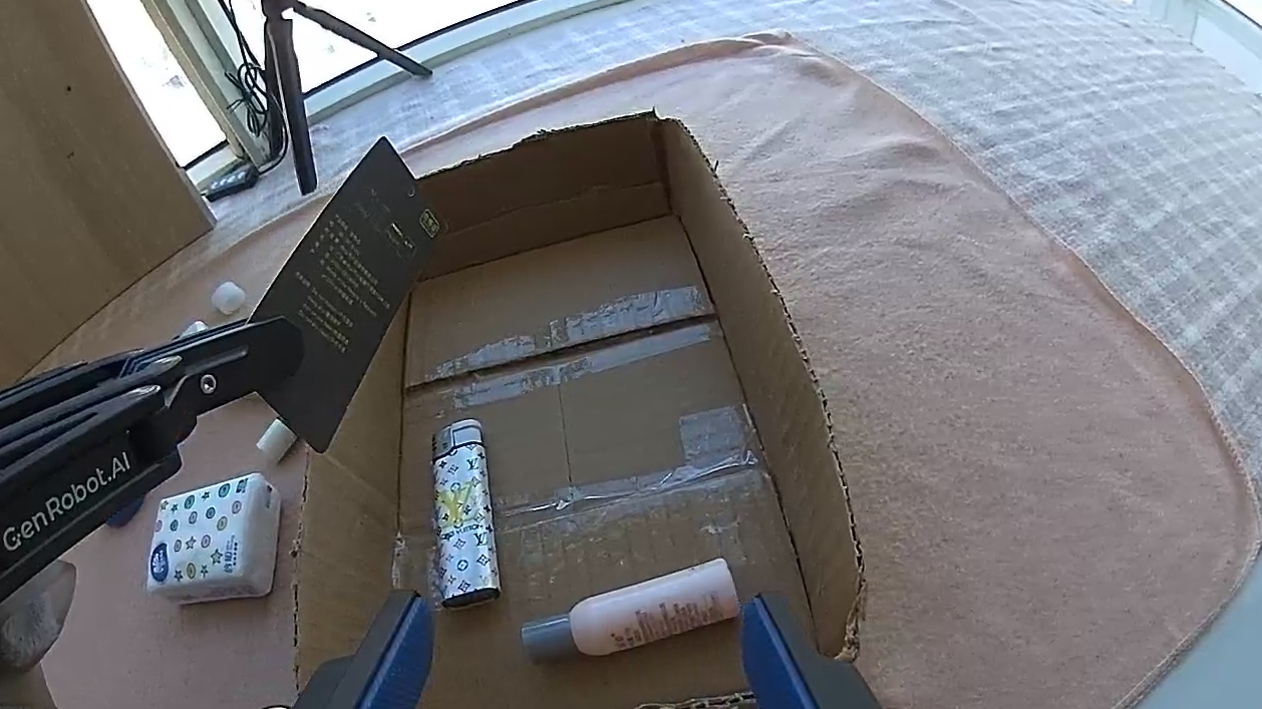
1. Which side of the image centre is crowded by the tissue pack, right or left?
Left.
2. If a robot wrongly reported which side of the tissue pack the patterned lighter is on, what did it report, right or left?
Left.
